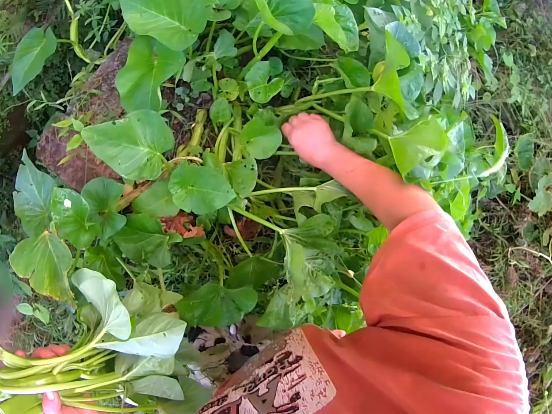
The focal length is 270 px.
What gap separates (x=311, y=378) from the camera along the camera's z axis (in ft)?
0.771

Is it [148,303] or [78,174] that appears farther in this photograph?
[78,174]

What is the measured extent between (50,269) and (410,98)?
0.662 m

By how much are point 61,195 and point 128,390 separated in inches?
11.87

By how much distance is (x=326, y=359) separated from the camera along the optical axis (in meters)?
0.257

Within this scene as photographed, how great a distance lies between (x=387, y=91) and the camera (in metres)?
0.365

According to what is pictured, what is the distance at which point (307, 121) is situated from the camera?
0.485m

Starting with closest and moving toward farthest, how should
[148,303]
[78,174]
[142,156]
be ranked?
[148,303]
[142,156]
[78,174]

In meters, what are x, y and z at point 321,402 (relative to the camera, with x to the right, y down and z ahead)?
(0.045, 0.177, 0.199)

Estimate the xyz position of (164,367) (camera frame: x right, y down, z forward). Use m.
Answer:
(-0.142, 0.208, 0.287)

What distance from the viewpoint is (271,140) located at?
47.0 centimetres

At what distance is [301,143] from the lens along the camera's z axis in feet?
1.558

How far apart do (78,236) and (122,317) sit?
0.198 meters

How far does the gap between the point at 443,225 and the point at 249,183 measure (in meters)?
0.300

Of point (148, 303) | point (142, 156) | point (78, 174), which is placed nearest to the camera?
point (148, 303)

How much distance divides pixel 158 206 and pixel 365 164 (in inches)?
13.90

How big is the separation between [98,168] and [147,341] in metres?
0.402

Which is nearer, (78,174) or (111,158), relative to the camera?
(111,158)

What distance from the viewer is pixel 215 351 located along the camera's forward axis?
0.579 m

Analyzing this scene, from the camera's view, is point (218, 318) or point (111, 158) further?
point (218, 318)

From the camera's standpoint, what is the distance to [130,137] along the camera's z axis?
0.349m

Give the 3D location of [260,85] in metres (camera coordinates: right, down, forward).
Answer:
(-0.025, -0.221, 0.460)

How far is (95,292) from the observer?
25.2 centimetres
